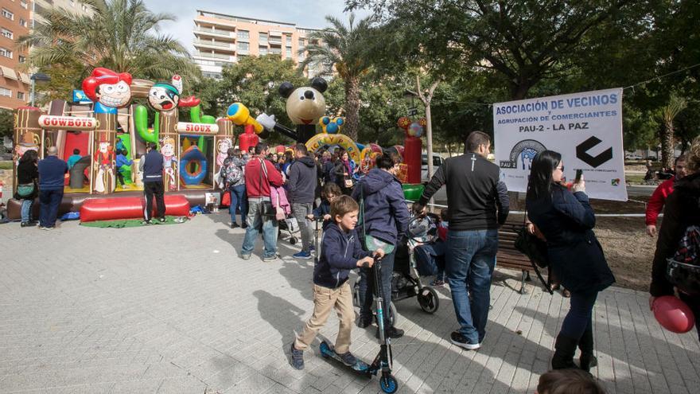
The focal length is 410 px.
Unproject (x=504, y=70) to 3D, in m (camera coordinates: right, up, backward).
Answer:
(4.27, 3.49, -11.27)

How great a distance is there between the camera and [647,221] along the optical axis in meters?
4.89

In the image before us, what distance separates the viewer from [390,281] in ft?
12.8

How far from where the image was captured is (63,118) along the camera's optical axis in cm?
1030

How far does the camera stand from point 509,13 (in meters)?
9.85

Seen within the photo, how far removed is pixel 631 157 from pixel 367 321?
3024 inches

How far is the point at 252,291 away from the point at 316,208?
3847 millimetres

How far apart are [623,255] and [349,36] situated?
17865 millimetres

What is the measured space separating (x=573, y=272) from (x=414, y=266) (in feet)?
6.04

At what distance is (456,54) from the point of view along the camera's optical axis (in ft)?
35.8

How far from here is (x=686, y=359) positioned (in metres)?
3.33

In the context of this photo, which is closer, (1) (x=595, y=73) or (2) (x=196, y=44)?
(1) (x=595, y=73)

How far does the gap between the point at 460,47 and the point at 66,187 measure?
39.9ft

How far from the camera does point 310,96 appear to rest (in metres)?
14.4

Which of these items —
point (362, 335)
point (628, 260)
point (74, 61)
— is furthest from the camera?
point (74, 61)

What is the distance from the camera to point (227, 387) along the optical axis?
2967 millimetres

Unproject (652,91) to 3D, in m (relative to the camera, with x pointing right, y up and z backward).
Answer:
(8.54, 2.99, -11.53)

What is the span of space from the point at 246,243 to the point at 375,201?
3477mm

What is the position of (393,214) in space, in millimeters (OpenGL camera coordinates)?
(411, -166, -3875)

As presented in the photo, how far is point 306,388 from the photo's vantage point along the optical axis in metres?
2.96

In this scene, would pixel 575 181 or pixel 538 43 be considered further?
pixel 538 43

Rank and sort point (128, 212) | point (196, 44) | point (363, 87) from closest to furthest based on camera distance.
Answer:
point (128, 212), point (363, 87), point (196, 44)
